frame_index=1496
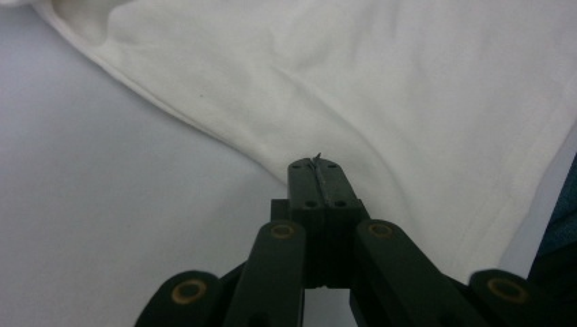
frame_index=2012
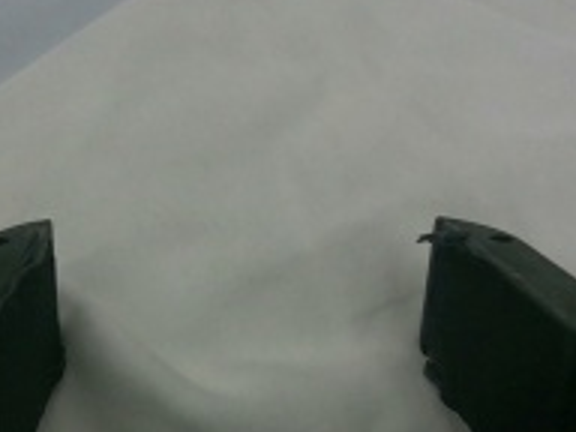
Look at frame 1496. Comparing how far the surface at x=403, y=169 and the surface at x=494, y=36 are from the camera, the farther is the surface at x=494, y=36.
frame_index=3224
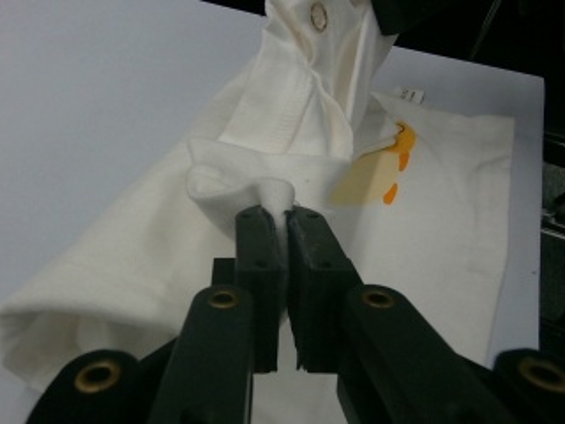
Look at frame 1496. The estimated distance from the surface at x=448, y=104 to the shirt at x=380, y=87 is 3 cm.
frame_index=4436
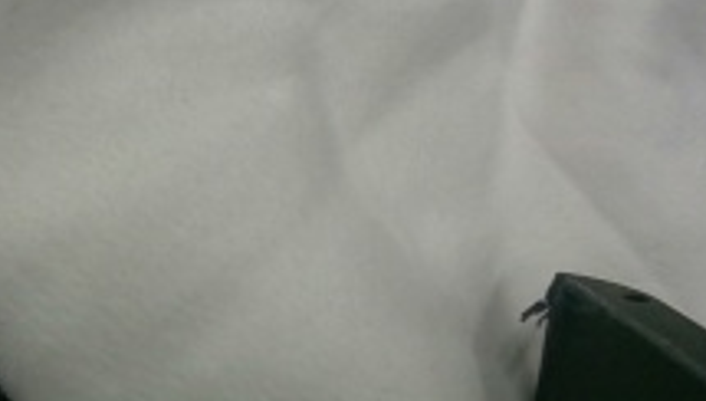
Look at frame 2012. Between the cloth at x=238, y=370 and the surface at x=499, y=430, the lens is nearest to the surface at x=499, y=430.
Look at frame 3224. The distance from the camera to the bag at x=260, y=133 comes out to 18 cm.
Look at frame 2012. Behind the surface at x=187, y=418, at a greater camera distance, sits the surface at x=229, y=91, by 2 cm.
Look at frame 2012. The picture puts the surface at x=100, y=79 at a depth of 12 cm.
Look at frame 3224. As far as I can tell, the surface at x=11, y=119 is 25 cm from the camera.
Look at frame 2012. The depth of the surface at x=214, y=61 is 13 cm.
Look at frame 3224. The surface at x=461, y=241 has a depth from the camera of 22 cm.
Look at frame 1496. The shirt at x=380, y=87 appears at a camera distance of 12 cm.
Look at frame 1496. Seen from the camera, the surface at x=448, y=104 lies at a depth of 12 cm.
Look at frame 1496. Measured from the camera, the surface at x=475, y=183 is 12 cm away.
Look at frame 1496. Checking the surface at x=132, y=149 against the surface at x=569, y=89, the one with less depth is the surface at x=132, y=149.
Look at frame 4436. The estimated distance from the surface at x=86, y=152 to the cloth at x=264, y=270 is 2 cm.
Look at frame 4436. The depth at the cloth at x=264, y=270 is 6 cm.
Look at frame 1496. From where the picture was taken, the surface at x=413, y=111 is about 12 cm away.
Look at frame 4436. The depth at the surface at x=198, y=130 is 6 cm.
